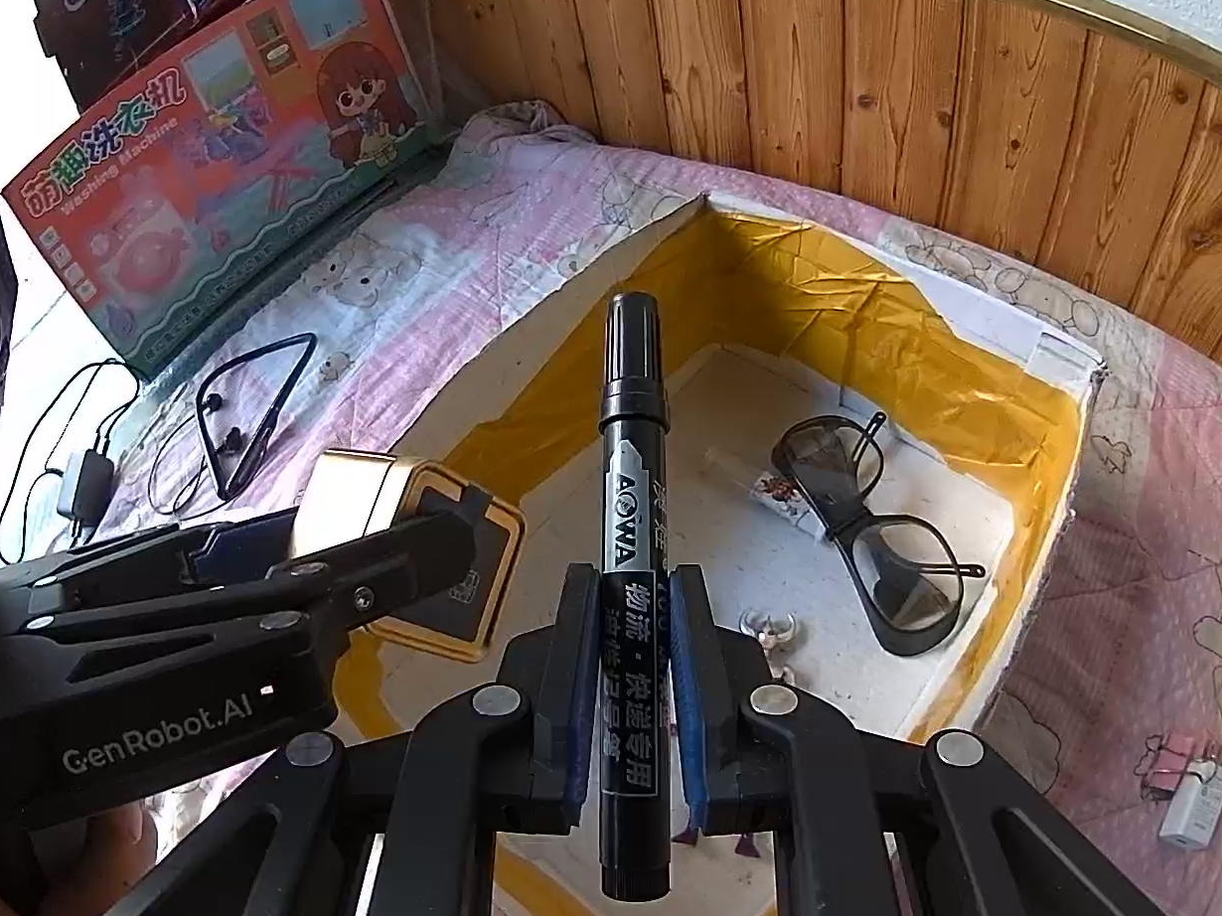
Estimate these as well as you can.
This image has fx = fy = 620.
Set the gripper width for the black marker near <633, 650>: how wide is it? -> 13 mm.
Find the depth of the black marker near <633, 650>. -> 110 mm.
